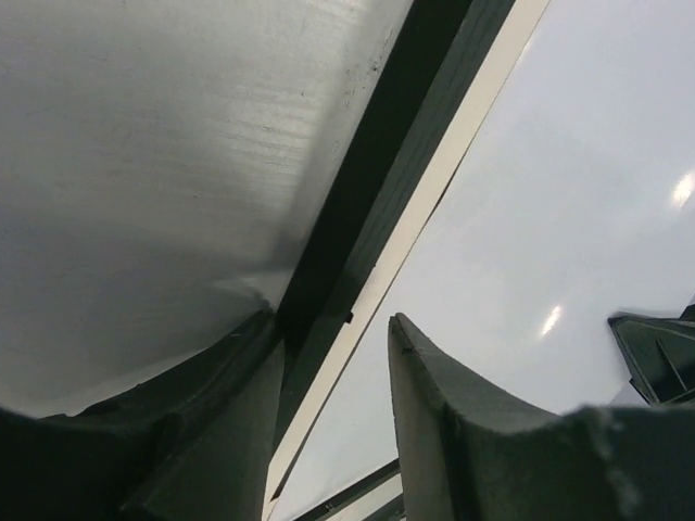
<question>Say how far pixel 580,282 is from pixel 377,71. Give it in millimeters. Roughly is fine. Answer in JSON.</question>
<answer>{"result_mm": 249}</answer>
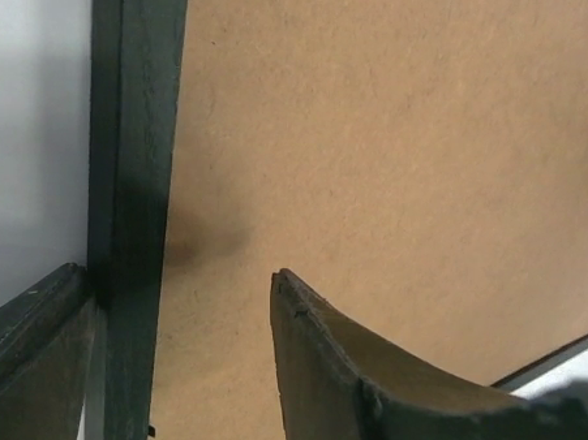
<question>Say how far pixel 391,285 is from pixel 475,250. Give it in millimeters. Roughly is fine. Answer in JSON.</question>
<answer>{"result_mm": 54}</answer>
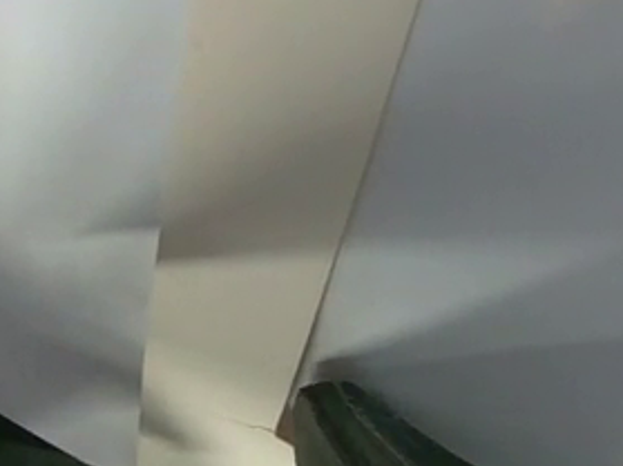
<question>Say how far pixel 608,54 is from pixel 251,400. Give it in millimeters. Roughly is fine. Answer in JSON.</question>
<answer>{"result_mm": 85}</answer>
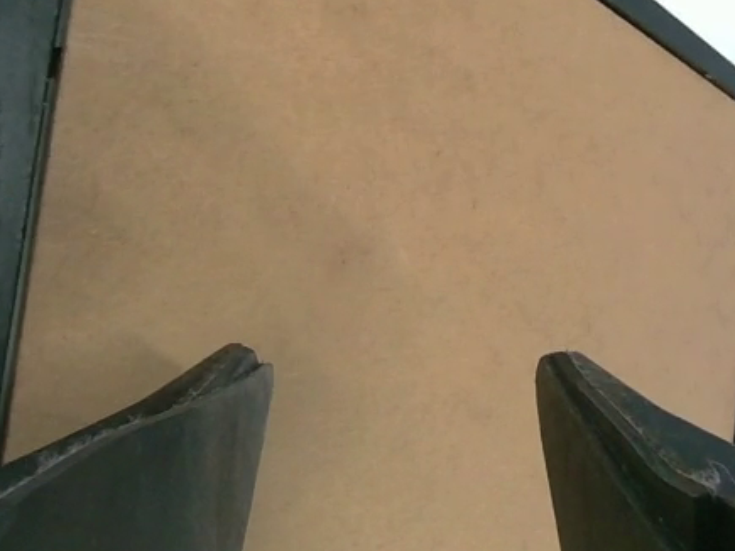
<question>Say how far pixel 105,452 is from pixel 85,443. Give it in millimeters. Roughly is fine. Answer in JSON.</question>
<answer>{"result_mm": 5}</answer>
